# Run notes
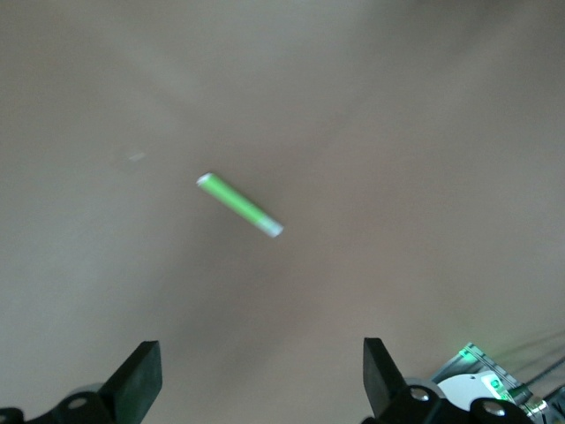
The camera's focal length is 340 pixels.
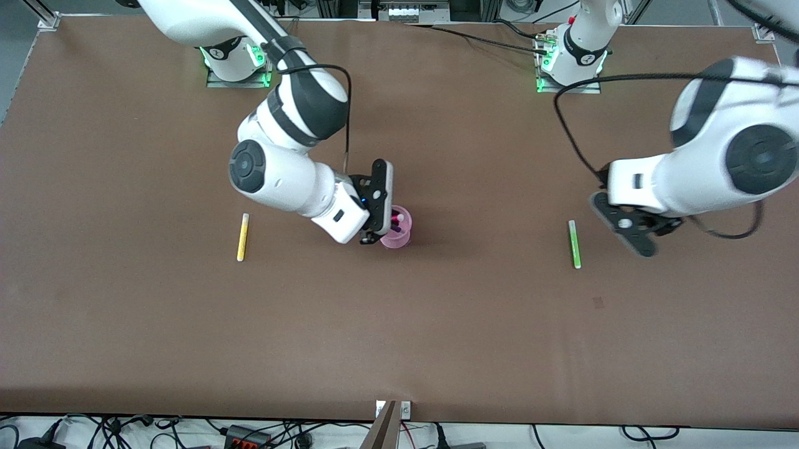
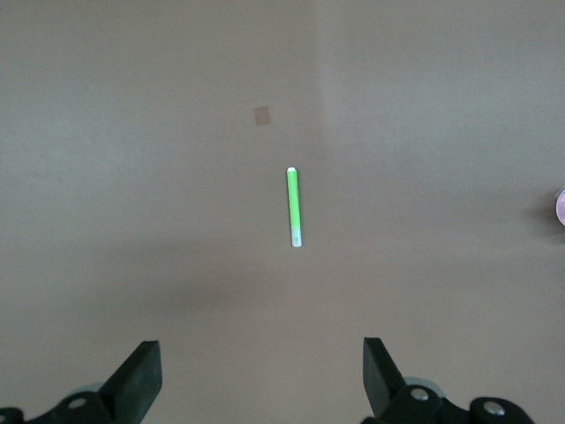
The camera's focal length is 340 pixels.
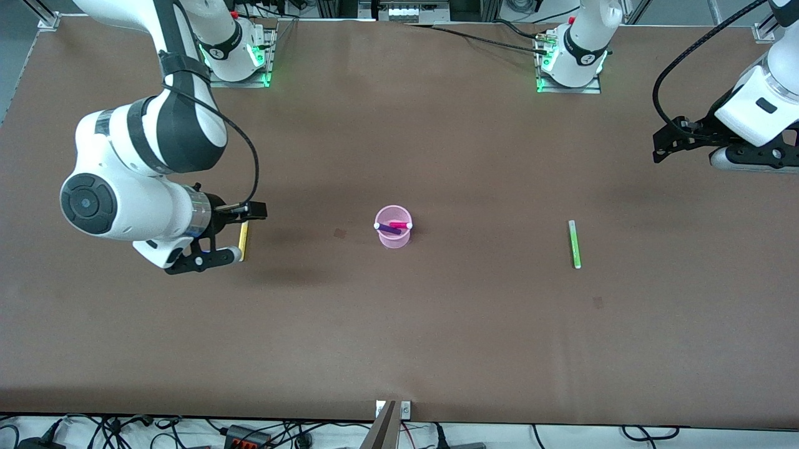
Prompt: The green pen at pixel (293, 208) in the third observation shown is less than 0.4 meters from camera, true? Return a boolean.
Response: false

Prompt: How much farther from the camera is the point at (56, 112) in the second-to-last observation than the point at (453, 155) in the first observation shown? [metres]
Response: 0.077 meters

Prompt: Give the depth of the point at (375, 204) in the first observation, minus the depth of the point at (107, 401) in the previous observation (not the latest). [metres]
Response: 0.391 meters

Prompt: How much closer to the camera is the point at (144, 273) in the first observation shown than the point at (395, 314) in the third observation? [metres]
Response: 0.092 meters

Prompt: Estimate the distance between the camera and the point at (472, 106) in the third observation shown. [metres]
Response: approx. 0.553 meters

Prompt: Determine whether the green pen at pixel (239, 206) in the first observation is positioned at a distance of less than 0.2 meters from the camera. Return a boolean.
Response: false

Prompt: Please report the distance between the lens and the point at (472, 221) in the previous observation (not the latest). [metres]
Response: approx. 0.575 meters

